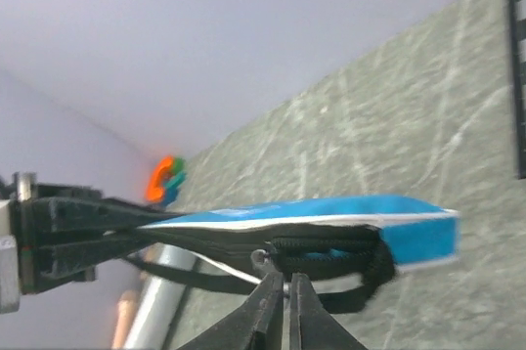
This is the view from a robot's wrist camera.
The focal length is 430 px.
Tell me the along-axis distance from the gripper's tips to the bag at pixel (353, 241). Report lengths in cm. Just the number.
5.1

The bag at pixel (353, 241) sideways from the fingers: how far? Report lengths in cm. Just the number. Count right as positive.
3.1

